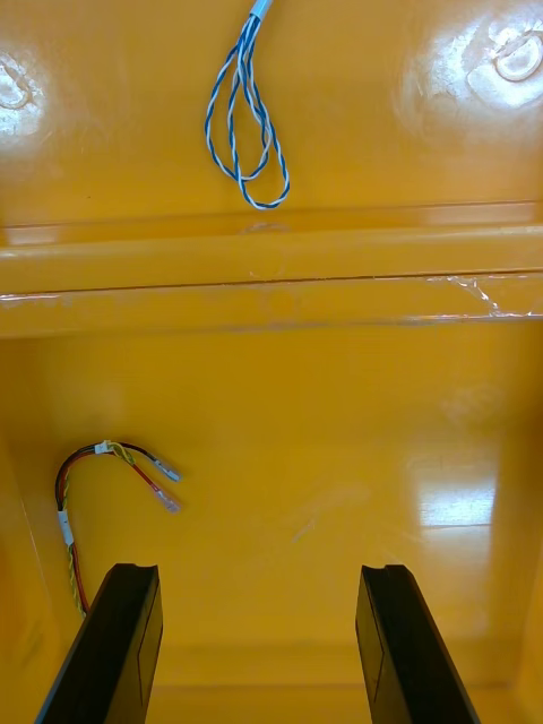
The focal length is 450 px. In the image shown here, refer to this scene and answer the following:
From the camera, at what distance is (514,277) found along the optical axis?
14.5 cm

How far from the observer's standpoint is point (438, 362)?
0.734ft

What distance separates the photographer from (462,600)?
279 millimetres

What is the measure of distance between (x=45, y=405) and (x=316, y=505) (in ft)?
0.515

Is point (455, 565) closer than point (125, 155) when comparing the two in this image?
No

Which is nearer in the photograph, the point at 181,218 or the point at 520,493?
the point at 181,218

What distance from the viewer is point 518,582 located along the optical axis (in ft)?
0.899

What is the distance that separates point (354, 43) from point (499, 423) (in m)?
0.193

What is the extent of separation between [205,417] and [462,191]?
0.534 ft

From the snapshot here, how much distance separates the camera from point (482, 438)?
239mm

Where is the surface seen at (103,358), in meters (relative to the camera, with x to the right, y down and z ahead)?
(-0.080, -0.002, 0.224)

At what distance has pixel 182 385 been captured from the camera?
229mm

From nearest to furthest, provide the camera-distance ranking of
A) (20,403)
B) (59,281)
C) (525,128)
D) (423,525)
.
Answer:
(59,281)
(525,128)
(20,403)
(423,525)

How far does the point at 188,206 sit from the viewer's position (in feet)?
0.653

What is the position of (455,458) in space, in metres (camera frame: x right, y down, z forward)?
(0.106, 0.053, 0.243)

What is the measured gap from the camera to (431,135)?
189mm

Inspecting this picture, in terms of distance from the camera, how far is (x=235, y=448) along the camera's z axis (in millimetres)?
241

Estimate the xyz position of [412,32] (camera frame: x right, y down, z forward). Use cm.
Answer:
(6.0, -13.1, 17.6)

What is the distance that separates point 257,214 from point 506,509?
215 millimetres

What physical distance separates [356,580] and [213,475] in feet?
0.375

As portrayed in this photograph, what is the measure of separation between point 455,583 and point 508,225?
228mm

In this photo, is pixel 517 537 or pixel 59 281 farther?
pixel 517 537

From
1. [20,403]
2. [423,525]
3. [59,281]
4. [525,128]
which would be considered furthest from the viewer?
[423,525]
